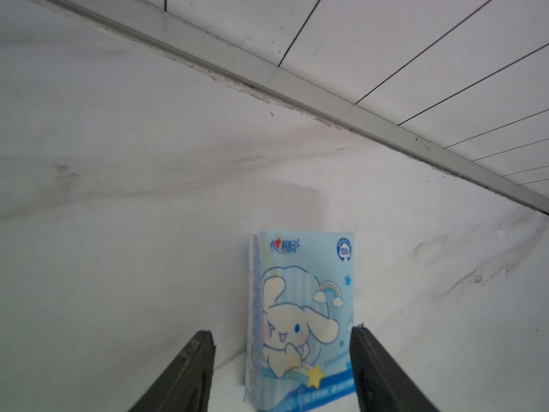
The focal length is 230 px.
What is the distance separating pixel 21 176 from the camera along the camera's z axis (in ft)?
0.287

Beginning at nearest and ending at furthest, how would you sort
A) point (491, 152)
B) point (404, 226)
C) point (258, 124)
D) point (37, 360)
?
1. point (37, 360)
2. point (258, 124)
3. point (404, 226)
4. point (491, 152)

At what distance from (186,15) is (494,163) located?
0.306 m

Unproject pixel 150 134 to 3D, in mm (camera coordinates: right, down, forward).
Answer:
(-58, -32, 110)

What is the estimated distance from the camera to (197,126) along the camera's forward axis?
12.1 cm

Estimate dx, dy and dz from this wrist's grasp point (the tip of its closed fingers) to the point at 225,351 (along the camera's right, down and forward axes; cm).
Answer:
(-2.4, 1.3, 1.3)

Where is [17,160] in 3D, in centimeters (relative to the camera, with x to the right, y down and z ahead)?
(-9.6, -1.6, 8.8)

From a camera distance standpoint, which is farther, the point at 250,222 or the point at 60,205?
the point at 250,222

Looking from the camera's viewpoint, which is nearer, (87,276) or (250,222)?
(87,276)

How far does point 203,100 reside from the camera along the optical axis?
125mm

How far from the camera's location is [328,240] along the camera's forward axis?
0.352 ft

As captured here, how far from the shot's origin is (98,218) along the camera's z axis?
96mm

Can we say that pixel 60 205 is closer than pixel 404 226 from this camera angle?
Yes

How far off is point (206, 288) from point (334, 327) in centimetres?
6.0

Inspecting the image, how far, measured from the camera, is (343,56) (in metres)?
0.145

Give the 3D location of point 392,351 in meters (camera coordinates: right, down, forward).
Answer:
(0.079, 0.091, 0.155)

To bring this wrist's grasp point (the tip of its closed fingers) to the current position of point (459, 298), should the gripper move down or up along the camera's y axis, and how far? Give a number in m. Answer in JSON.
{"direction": "down", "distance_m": 0.024}

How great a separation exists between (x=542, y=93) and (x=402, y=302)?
16.8 cm

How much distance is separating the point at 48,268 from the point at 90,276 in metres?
0.014

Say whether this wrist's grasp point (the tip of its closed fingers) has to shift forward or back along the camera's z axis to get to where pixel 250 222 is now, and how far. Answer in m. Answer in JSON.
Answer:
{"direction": "forward", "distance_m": 0.029}

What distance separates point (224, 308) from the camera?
0.111m

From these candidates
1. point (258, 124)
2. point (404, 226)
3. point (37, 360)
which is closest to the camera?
point (37, 360)

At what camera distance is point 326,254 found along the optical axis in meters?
0.106

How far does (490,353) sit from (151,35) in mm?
343

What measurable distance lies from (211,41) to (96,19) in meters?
0.053

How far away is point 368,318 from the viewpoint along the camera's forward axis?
149mm

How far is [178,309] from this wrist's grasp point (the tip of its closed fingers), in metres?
0.045
